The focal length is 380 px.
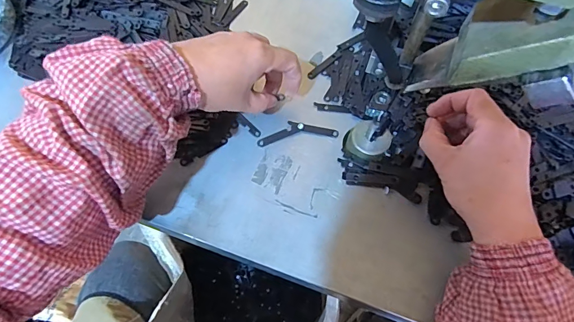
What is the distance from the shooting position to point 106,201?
0.27 metres

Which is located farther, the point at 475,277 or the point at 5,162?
the point at 475,277

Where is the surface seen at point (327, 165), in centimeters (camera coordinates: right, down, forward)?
(4.1, 0.4, 38.5)

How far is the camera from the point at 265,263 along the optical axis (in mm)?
346

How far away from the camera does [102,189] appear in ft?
0.88

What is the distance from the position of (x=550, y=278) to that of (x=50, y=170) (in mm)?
347

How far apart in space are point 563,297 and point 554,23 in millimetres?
187

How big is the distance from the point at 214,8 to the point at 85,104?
10.30 inches

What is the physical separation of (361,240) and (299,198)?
0.07m

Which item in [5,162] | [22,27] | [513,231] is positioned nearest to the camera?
[5,162]

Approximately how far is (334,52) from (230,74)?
171 millimetres

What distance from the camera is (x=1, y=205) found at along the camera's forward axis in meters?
0.24

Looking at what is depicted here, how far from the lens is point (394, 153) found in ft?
1.25

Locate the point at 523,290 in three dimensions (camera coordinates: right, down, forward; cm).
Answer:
(16.2, 8.9, 26.0)

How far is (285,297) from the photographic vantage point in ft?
2.62

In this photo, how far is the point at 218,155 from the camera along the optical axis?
1.276 ft

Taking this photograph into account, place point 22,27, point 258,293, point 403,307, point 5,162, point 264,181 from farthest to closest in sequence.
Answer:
point 258,293
point 22,27
point 264,181
point 403,307
point 5,162

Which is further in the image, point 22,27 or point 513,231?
point 22,27

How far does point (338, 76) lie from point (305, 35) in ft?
0.24

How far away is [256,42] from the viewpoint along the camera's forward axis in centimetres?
32.6

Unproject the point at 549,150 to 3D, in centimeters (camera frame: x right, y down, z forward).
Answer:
(25.9, -1.1, 37.5)

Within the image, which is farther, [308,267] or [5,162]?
[308,267]

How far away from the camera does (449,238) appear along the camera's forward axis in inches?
13.95
